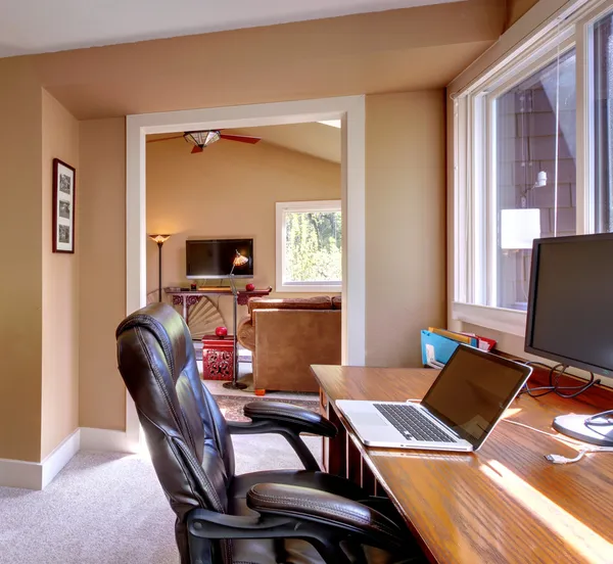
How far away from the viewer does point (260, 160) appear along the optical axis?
228 inches

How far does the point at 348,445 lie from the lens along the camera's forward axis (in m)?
1.44

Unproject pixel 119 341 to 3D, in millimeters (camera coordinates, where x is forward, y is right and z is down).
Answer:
(835, -436, 139)

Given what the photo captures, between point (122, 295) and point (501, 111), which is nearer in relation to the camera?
point (501, 111)

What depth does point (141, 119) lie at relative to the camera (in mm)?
2338

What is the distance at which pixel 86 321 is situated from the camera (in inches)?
95.1

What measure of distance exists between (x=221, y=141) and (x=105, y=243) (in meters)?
3.95

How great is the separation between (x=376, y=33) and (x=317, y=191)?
12.9 ft

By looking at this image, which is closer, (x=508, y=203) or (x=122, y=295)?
(x=508, y=203)

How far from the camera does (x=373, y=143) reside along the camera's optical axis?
209 centimetres

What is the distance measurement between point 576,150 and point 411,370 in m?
1.10

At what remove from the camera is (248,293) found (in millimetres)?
5363

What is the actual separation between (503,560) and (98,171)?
2752 millimetres

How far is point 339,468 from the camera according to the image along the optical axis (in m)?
1.62

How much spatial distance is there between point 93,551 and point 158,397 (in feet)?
4.37

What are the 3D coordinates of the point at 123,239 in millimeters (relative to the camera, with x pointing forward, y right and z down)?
(2371, -1211, -280)

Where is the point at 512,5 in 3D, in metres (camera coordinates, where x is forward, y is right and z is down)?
(1.61, 0.92, -1.24)

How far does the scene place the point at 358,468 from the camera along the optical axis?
57.2 inches

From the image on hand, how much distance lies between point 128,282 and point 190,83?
1.28 metres

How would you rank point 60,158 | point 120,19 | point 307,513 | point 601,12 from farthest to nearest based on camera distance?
point 60,158 > point 120,19 > point 601,12 > point 307,513

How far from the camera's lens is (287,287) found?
5664mm

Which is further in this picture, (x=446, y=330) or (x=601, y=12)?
(x=446, y=330)

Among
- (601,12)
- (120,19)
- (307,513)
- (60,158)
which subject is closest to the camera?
(307,513)
